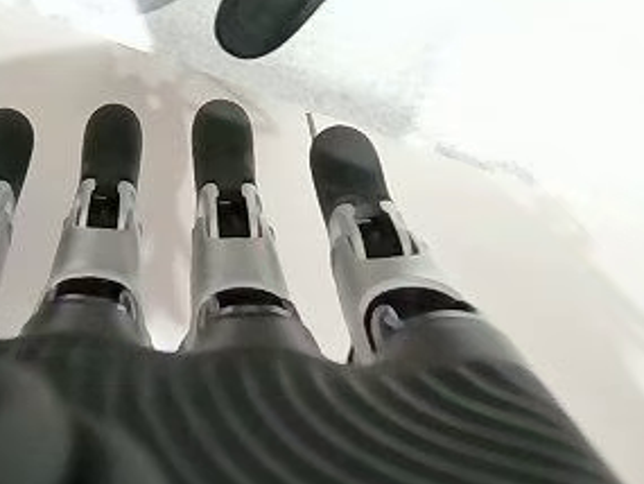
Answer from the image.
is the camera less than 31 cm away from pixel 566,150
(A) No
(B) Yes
A
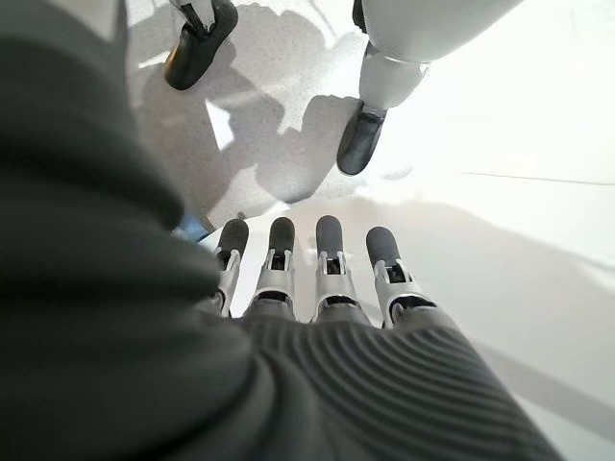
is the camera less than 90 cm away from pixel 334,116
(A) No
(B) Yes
B
